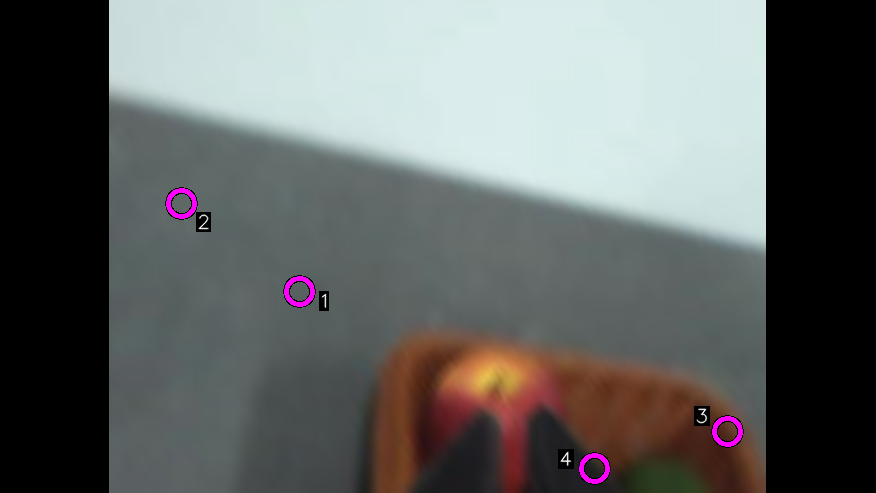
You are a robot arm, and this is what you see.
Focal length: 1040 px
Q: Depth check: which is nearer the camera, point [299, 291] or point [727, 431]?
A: point [727, 431]
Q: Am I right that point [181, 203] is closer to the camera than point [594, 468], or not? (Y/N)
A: N
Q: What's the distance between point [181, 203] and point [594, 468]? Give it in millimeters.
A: 628
